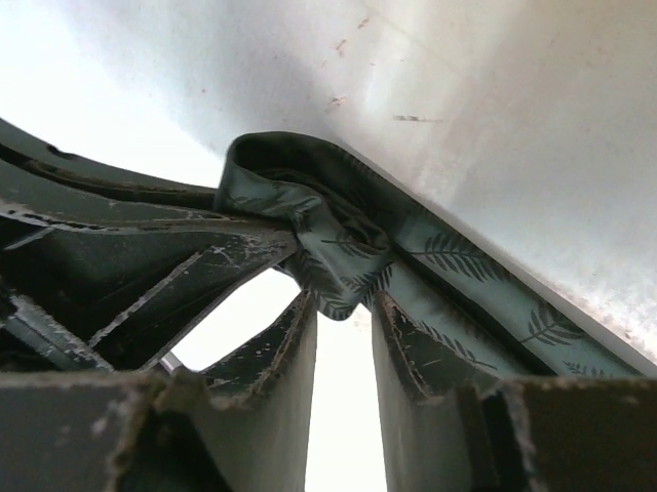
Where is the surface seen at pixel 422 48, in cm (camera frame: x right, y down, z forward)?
(2.9, -6.1, 13.4)

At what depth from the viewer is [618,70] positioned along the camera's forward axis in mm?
106

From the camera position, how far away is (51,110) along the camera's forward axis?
12.07 inches

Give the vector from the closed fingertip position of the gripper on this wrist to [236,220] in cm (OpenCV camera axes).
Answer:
(-3.7, -2.7, 0.8)

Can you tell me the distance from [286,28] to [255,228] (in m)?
0.07

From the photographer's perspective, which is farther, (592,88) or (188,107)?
(188,107)

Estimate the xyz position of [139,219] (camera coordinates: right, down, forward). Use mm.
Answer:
(-57, -8, 135)

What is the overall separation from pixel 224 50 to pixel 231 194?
72mm

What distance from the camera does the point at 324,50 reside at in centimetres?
15.6

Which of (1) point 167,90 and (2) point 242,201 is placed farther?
(1) point 167,90

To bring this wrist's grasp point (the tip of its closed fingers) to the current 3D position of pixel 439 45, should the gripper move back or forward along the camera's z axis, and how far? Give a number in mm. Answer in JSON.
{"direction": "back", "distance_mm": 19}

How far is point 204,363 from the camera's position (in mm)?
315

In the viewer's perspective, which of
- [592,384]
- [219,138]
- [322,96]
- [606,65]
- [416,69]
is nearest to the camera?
[592,384]

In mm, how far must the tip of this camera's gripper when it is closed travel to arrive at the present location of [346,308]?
27

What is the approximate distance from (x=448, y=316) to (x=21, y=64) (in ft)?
1.09

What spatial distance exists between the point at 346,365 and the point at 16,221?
15.0 centimetres

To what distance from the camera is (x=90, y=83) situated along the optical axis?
0.26 meters

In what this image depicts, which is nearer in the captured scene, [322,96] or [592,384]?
[592,384]

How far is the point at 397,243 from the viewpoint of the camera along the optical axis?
6.42 inches

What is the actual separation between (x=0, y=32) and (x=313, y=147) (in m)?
0.28

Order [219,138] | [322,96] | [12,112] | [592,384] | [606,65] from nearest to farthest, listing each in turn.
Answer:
[592,384]
[606,65]
[322,96]
[219,138]
[12,112]

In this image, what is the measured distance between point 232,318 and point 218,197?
0.13 metres

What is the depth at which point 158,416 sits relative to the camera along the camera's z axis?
38 mm

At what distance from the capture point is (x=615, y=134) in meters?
0.11

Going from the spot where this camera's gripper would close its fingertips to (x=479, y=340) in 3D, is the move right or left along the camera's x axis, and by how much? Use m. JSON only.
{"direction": "right", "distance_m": 0.048}

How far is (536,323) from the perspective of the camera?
141mm

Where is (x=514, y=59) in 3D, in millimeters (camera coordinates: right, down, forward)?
(52, -51, 120)
